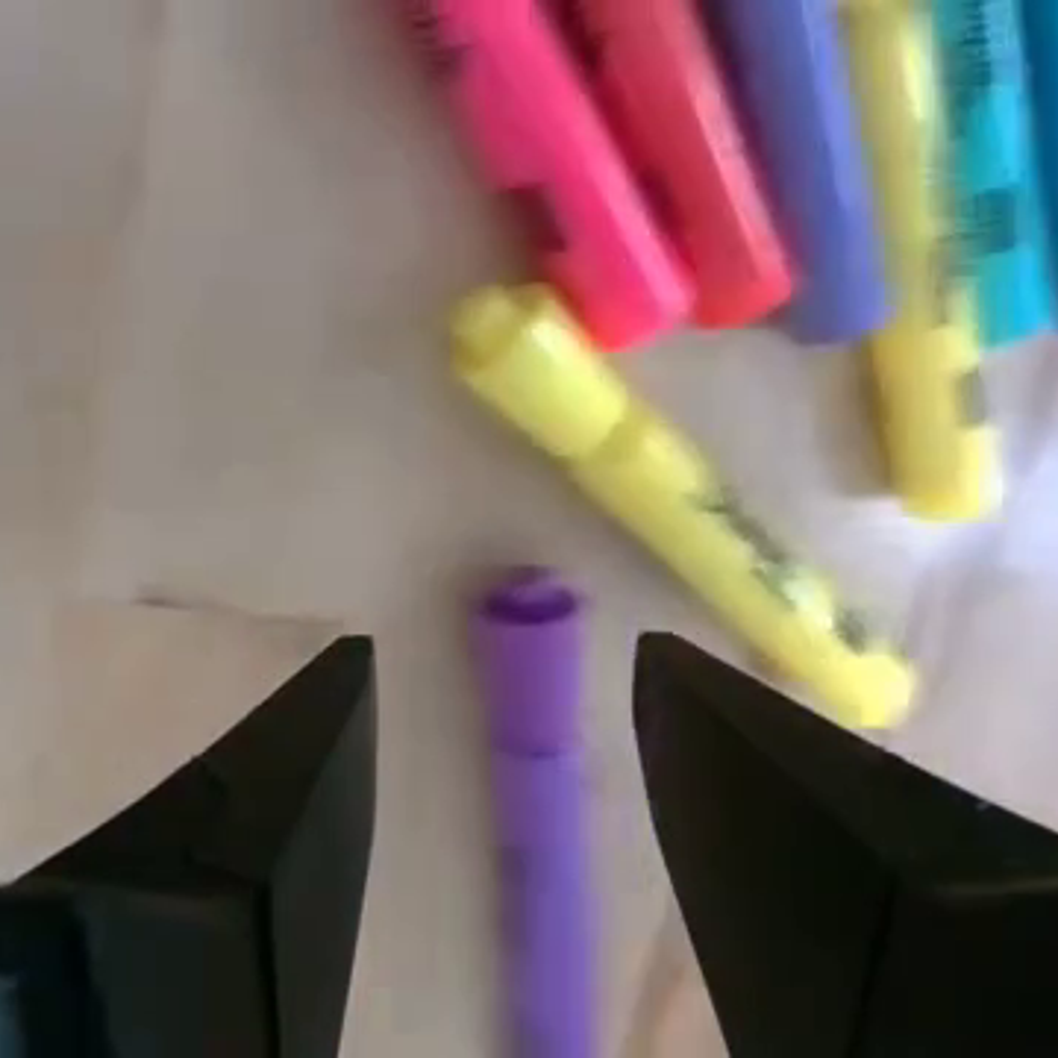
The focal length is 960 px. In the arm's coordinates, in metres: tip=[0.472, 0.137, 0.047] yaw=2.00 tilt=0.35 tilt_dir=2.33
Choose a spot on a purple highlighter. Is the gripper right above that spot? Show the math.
Purple highlighter: pixel (527, 630)
Spot straight below the gripper: (391, 565)
Error right in the image: about 0.022 m
Error up in the image: about -0.011 m
Image right, in the arm's axes = (cos(yaw), sin(yaw)) = (cos(2.00), sin(2.00)) = (-0.416, 0.909)
Image up, in the arm's axes = (-sin(yaw), cos(yaw)) = (-0.909, -0.416)
Move = error right * image right + error up * image up = 0.022 * (-0.416, 0.909) + (-0.011) * (-0.909, -0.416) = (0.001, 0.025) m
New position = tip + move = (0.472, 0.137) + (0.001, 0.025) = (0.473, 0.162) m
Length of the move = sqrt(0.001^2 + 0.025^2) = 0.025 m
Lined up (within 0.02 m)? 0.025 >= 0.02, so no
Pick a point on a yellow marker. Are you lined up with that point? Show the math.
Yellow marker: pixel (533, 368)
Spot straight below the gripper: (391, 565)
Error right in the image: about 0.019 m
Error up in the image: about 0.033 m
Image right, in the arm's axes = (cos(yaw), sin(yaw)) = (cos(2.00), sin(2.00)) = (-0.416, 0.909)
Image up, in the arm's axes = (-sin(yaw), cos(yaw)) = (-0.909, -0.416)
Move = error right * image right + error up * image up = 0.019 * (-0.416, 0.909) + 0.033 * (-0.909, -0.416) = (-0.038, 0.004) m
New position = tip + move = (0.472, 0.137) + (-0.038, 0.004) = (0.434, 0.141) m
Length of the move = sqrt((-0.038)^2 + 0.004^2) = 0.038 m
Lined up (within 0.02 m)? 0.038 >= 0.02, so no
